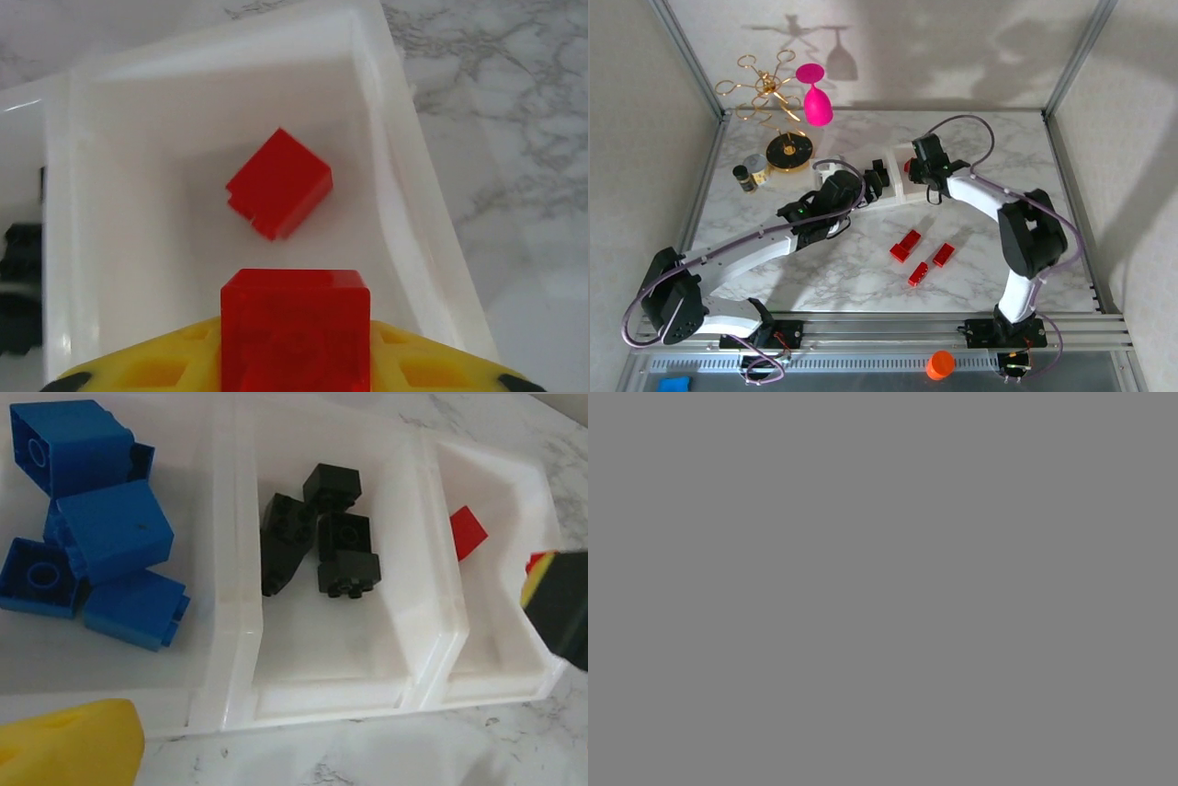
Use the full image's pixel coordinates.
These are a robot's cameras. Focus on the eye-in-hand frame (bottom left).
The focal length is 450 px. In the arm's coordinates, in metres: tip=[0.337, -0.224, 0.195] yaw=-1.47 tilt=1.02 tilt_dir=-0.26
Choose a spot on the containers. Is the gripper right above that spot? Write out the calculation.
Containers: at (340, 710)
Going straight down, the gripper lands at: (200, 753)
Error right in the picture: about 0.067 m
Error up in the picture: about 0.024 m
Picture right, in the arm's axes = (cos(yaw), sin(yaw)) = (cos(-1.47), sin(-1.47)) = (0.101, -0.995)
Picture up, in the arm's axes = (-sin(yaw), cos(yaw)) = (0.995, 0.101)
Move = error right * picture right + error up * picture up = 0.067 * (0.101, -0.995) + 0.024 * (0.995, 0.101) = (0.031, -0.064) m
New position = tip + move = (0.337, -0.224) + (0.031, -0.064) = (0.368, -0.288) m
Distance to move = sqrt(0.031^2 + (-0.064)^2) = 0.071 m
Lined up (within 0.02 m)? 0.071 >= 0.02, so no
